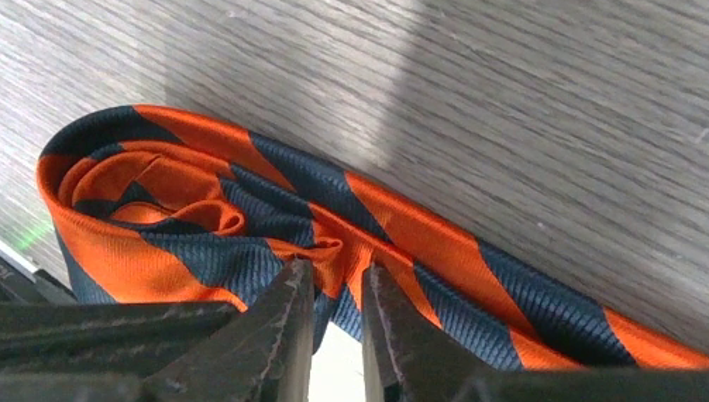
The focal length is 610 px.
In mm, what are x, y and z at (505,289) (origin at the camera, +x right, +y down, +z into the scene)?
(31, 18, 126)

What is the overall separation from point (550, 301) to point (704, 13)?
0.060 m

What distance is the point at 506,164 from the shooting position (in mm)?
119

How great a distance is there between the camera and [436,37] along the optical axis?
113 millimetres

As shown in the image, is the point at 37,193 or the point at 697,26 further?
the point at 37,193

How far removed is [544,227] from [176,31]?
0.321ft

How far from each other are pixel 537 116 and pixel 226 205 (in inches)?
3.00

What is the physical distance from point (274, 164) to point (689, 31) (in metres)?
0.090

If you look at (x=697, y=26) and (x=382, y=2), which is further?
(x=382, y=2)

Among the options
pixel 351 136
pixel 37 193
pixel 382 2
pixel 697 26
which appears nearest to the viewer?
pixel 697 26

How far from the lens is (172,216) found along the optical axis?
144mm

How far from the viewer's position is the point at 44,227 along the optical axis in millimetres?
251

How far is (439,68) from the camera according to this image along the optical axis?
0.116 meters

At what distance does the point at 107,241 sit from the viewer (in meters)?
0.135

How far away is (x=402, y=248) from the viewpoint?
0.455 feet

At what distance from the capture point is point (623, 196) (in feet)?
0.357

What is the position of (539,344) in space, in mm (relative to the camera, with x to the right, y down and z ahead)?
(38, 29, 124)

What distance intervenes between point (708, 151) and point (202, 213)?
0.351ft

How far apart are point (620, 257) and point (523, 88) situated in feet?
0.123

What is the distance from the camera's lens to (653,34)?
0.305 ft

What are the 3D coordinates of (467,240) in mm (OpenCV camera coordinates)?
(24, 8, 128)

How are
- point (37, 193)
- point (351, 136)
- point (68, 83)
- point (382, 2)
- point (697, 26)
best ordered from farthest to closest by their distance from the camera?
1. point (37, 193)
2. point (68, 83)
3. point (351, 136)
4. point (382, 2)
5. point (697, 26)

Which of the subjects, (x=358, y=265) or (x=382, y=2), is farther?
(x=358, y=265)
